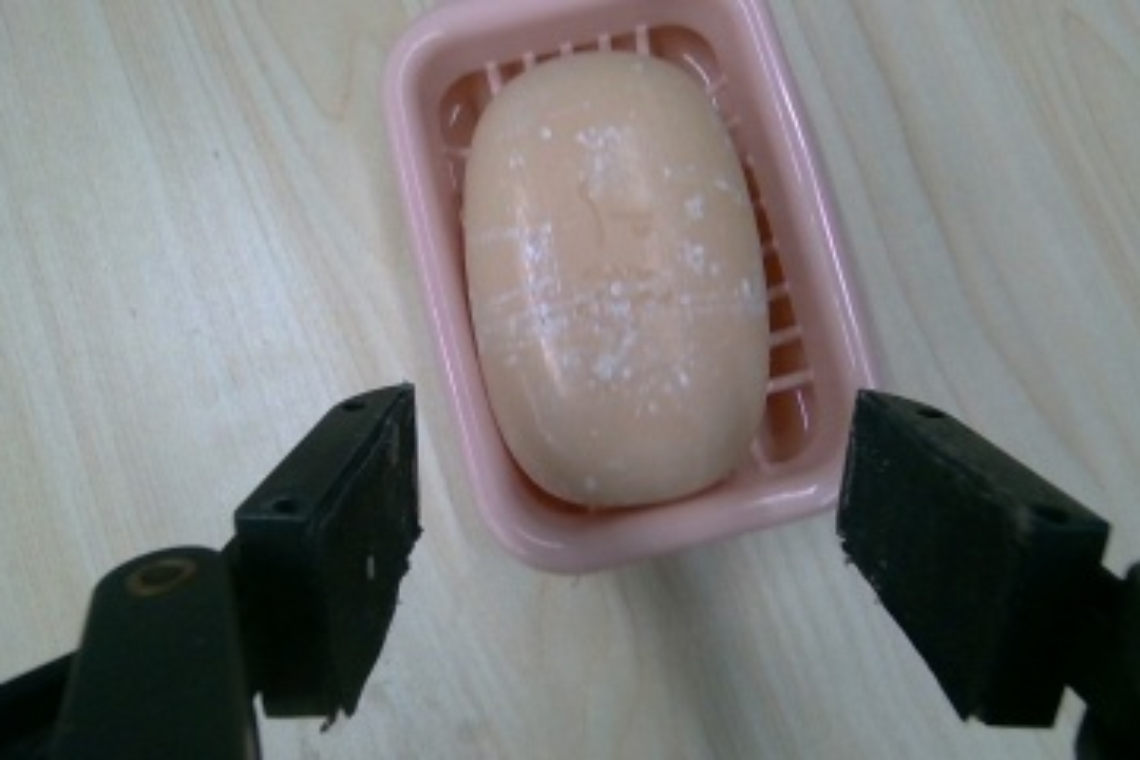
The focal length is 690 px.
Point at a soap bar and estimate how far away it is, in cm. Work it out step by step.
Position in the image: (606, 213)
Edge pixels: (582, 54), (646, 502)
Apparent size = √((646 − 582)² + (502 − 54)²) = 453 px
Physical size ≈ 8.9 cm
Distance = focal length × physical size ÷ apparent size = 690 × 8.9 ÷ 453 = 13.6 cm
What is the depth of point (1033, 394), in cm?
16.9
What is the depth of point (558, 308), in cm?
12.9
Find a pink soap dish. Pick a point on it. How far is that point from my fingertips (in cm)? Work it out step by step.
Where the fingertips would meet: pixel (616, 419), depth ≈ 11.2 cm
Pink soap dish: pixel (476, 39), depth ≈ 14.7 cm
Forward = object depth − fingertip depth = 14.7 − 11.2 = 3.5 cm
Right of the fingertips ≈ -2.7 cm
Down from the fingertips ≈ -8.0 cm
Distance = √(forward² + right² + down²) = √(3.5² + (-2.7)² + (-8.0)²) = 9.1 cm
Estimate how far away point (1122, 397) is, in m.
0.168
